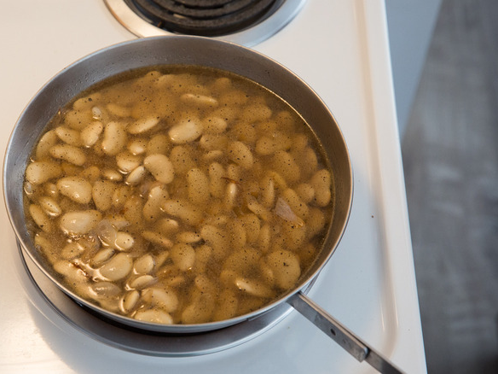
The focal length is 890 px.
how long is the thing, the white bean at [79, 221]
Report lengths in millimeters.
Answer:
32 millimeters
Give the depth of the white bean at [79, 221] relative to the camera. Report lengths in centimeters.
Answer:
67.0 centimeters
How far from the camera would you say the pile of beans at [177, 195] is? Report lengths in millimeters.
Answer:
686 millimeters
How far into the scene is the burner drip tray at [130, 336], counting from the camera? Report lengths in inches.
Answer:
26.2 inches
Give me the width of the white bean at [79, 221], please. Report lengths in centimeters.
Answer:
1.7 centimeters
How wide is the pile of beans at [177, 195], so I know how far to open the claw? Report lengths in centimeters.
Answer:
23.5 centimeters
